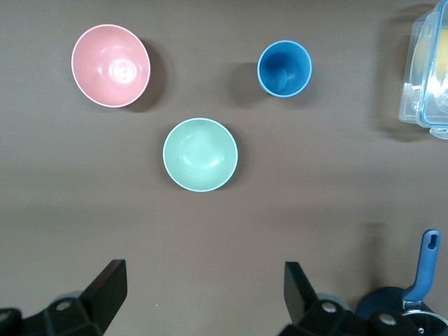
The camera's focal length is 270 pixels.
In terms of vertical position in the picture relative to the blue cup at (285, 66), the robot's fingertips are further down.
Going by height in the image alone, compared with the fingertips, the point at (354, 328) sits lower.
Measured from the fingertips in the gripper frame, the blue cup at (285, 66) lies 12.0 cm right, 20.5 cm up and 34.4 cm forward.
